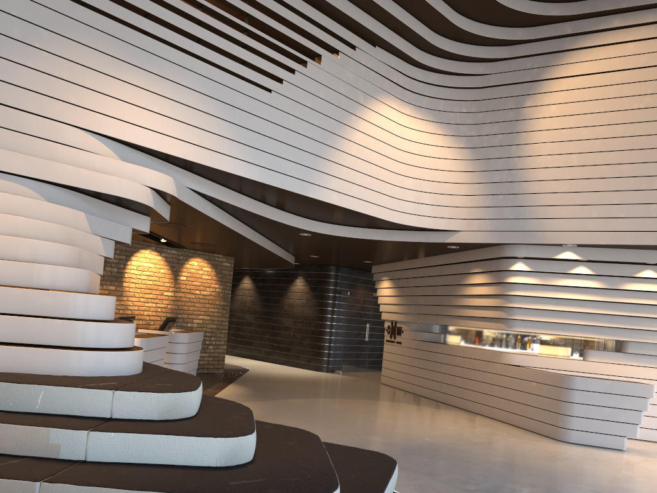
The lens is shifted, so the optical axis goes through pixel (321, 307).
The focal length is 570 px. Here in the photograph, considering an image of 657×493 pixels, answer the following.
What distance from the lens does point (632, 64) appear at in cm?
748

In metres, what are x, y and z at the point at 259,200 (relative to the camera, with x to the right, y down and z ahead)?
(-0.84, -1.44, 7.59)

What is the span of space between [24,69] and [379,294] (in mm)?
9454

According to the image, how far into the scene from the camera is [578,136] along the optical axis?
7.79 metres

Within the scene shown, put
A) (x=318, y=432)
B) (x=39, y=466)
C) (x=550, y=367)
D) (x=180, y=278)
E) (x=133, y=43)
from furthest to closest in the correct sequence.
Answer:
1. (x=180, y=278)
2. (x=550, y=367)
3. (x=318, y=432)
4. (x=133, y=43)
5. (x=39, y=466)

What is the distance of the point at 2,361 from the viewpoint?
3.47 m

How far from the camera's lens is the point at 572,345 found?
29.2ft

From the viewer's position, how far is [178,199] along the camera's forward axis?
608 centimetres

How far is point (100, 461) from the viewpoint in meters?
2.97

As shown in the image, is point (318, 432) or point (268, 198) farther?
point (268, 198)

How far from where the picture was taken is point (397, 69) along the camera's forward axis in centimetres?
814

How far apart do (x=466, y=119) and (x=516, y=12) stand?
1.52 metres

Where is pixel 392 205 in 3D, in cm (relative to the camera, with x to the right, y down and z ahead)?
(103, -150, 828)

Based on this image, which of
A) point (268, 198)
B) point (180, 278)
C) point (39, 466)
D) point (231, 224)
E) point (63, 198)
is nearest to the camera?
point (39, 466)

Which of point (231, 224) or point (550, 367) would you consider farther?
point (550, 367)

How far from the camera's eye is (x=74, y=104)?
4.92 metres

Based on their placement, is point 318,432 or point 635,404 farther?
point 635,404

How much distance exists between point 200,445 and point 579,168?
6842mm

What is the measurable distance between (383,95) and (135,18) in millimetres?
3806

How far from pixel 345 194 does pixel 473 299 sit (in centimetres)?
329

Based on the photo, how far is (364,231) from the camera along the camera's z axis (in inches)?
355

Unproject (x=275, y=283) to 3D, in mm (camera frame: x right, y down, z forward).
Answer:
(-1273, -667, 15528)

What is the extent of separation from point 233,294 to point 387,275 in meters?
5.76
